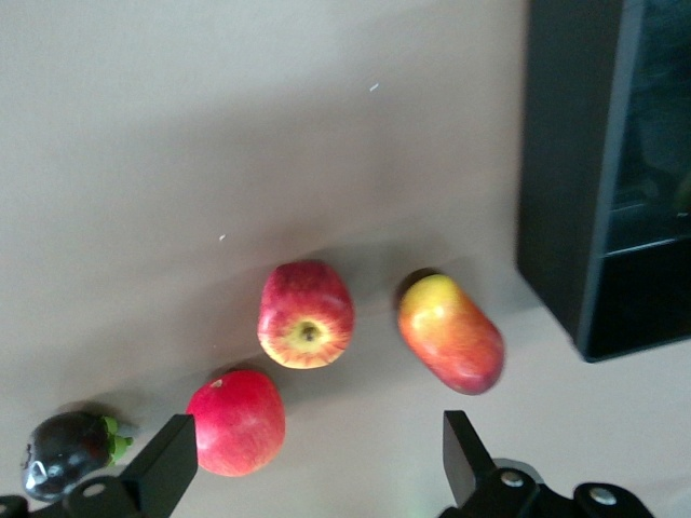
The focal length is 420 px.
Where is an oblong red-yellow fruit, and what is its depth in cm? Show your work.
Location: (451, 332)
Edges: (407, 290), (497, 380)
Apparent size = √((497 − 407)² + (380 − 290)²) = 127 px
Actual size ≈ 10.0 cm
Distance = focal length × actual size ÷ apparent size = 420 × 10.0 ÷ 127 = 33.1 cm
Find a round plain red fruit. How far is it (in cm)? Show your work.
Location: (236, 421)
Edges: (227, 373), (249, 473)
Apparent size = √((249 − 227)² + (473 − 373)²) = 102 px
Actual size ≈ 7.6 cm
Distance = focal length × actual size ÷ apparent size = 420 × 7.6 ÷ 102 = 31.3 cm
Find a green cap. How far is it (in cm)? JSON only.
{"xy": [117, 445], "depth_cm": 33.9}
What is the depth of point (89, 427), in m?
0.32
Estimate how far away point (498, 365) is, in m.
0.32
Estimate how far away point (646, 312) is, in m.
0.30
